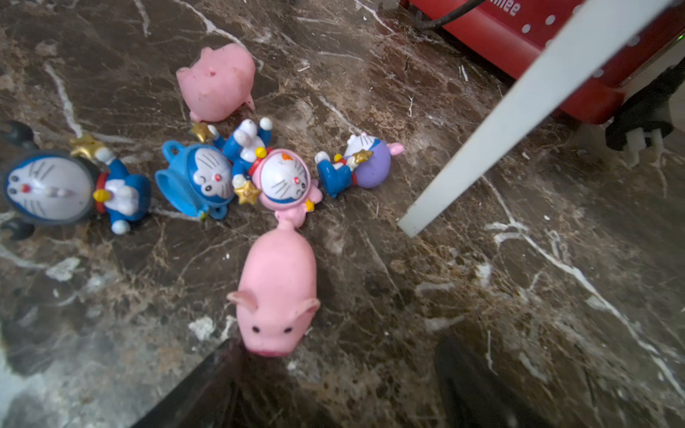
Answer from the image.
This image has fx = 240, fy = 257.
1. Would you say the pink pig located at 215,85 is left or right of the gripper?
It's left for the pink pig located at 215,85.
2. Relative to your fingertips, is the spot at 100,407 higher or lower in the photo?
The spot at 100,407 is lower in the photo.
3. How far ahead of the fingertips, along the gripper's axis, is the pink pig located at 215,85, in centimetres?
Something like 8.7 centimetres.
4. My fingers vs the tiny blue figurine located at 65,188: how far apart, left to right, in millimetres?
Maybe 109 millimetres to the left.
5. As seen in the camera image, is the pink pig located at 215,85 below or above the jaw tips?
The pink pig located at 215,85 appears above the jaw tips in the camera image.
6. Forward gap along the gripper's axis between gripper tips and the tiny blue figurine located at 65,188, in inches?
I'd say 0.9 inches.
